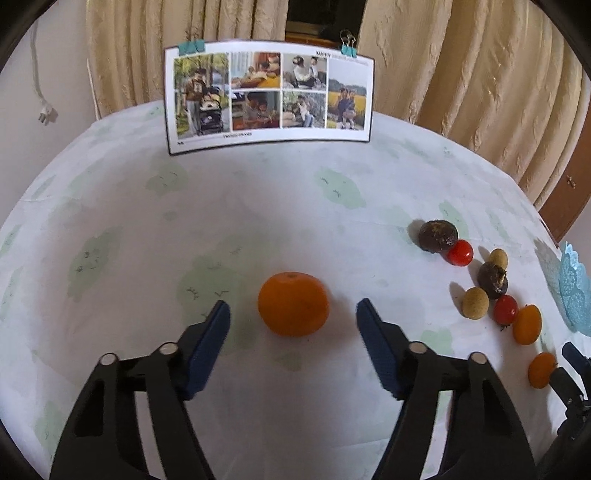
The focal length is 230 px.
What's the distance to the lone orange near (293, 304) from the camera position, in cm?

Approx. 11.0 cm.

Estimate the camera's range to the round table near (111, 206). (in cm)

Approx. 17.3 cm.

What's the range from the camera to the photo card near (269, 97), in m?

Approx. 0.240 m.

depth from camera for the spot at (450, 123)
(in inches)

Approx. 19.2 in.

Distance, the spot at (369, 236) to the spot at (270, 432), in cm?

Approx. 16.3 cm.

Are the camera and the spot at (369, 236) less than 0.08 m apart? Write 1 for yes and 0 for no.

0

